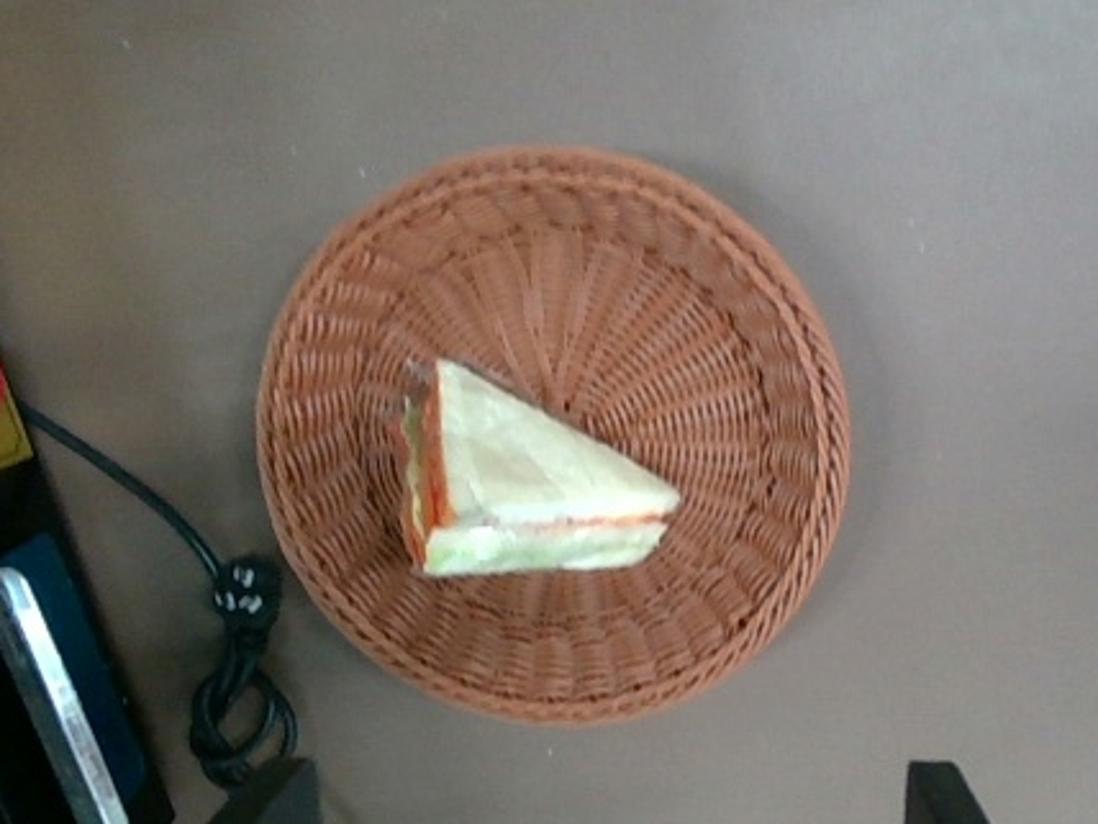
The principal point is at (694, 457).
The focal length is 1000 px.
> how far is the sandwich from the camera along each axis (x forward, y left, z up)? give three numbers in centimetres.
(44.5, 8.0, -1.6)
